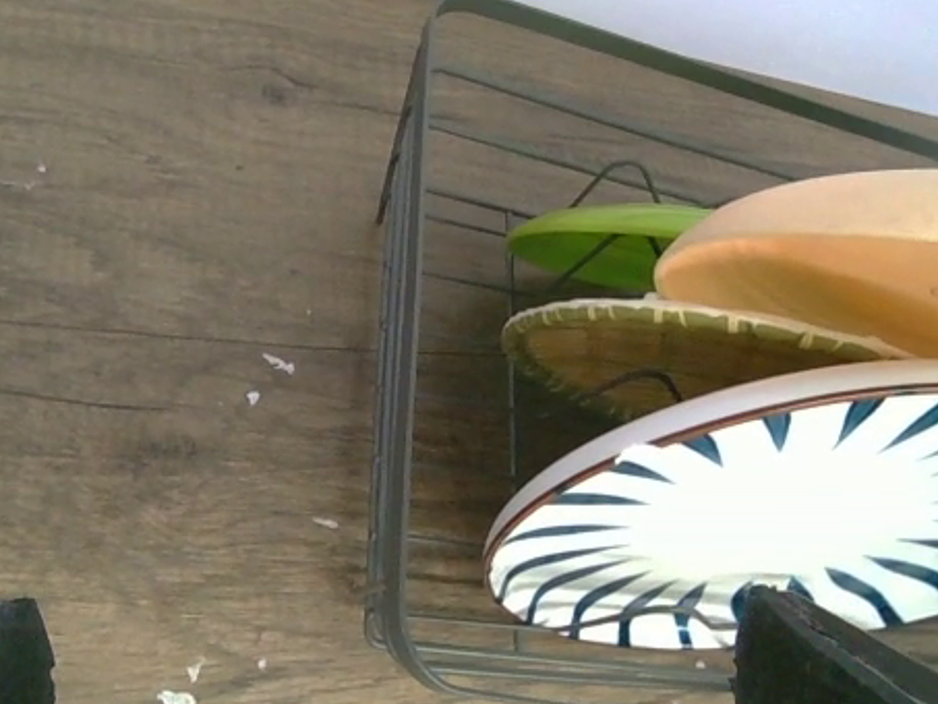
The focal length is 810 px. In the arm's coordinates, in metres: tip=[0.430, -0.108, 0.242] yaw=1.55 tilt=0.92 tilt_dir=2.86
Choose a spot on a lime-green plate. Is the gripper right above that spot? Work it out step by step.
Lime-green plate: pixel (555, 239)
Spot straight below the gripper: (190, 700)
Gap right in the picture ≈ 0.121 m
Gap up in the picture ≈ 0.169 m
Picture right, in the arm's axes = (cos(yaw), sin(yaw)) = (cos(1.55), sin(1.55)) = (0.021, 1.000)
Picture up, in the arm's axes = (-sin(yaw), cos(yaw)) = (-1.000, 0.021)
Move = gap right × picture right + gap up × picture up = 0.121 × (0.021, 1.000) + 0.169 × (-1.000, 0.021) = (-0.166, 0.125) m
Target = tip + move = (0.430, -0.108) + (-0.166, 0.125) = (0.264, 0.017) m
Length of the move = √((-0.166)² + 0.125²) = 0.208 m
Lined up (within 0.02 m)? 0.208 ≥ 0.02, so no
